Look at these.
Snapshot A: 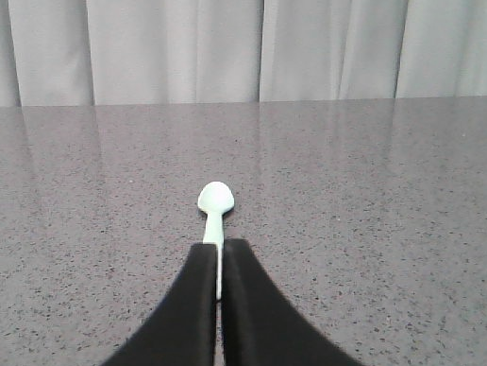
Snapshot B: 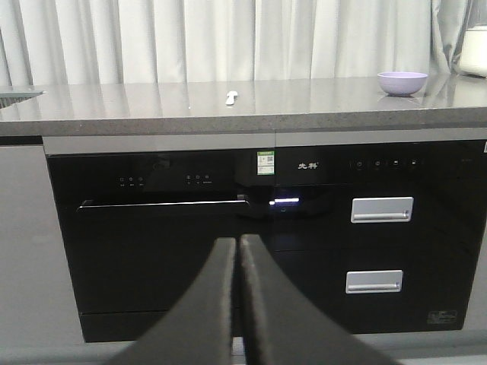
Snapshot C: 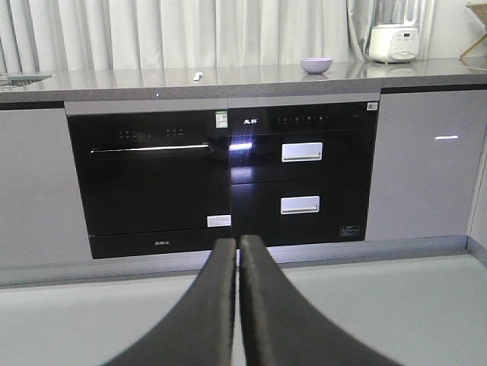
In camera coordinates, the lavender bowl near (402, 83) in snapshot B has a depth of 1049 mm.
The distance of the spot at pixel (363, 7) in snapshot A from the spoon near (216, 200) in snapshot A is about 472 mm.
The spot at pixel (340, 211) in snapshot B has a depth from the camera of 1048 mm.
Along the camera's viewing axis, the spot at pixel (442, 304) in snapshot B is 1166 mm out.
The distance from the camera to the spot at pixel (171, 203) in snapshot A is 435 mm.
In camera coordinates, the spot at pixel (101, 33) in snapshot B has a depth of 1494 mm.
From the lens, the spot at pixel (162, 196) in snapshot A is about 450 mm away.
